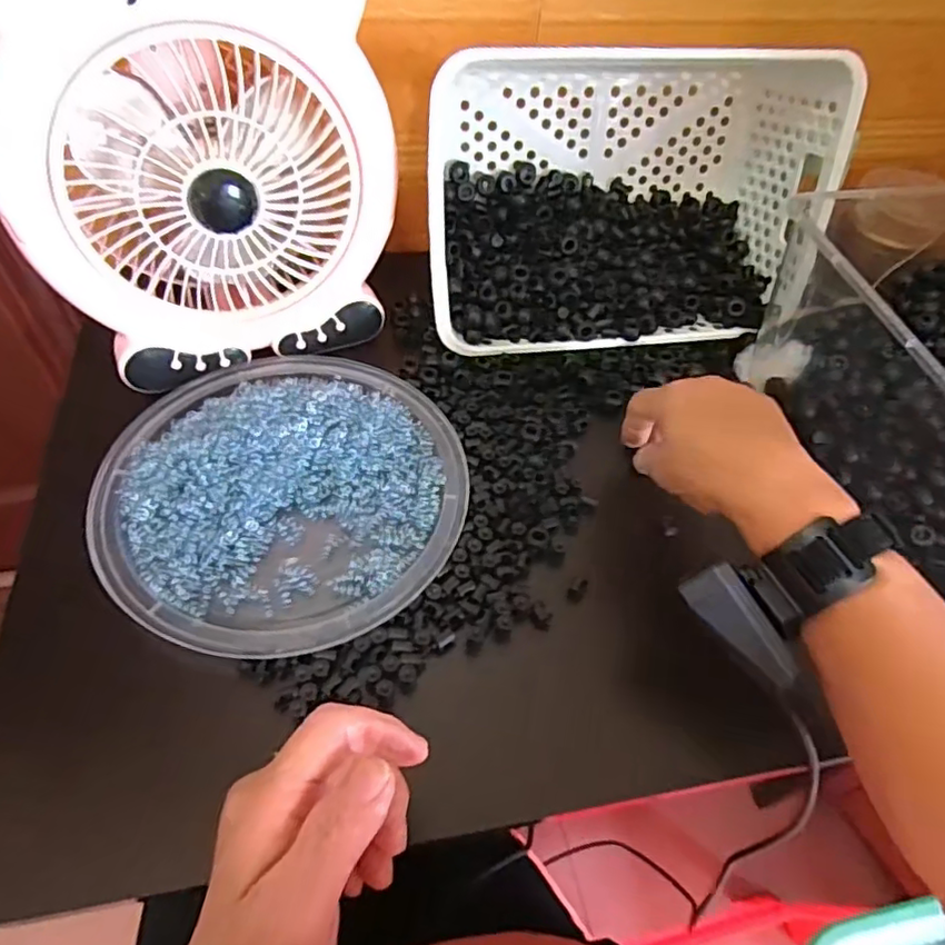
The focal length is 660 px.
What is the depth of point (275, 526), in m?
0.418
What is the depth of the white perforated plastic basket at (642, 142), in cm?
52.6
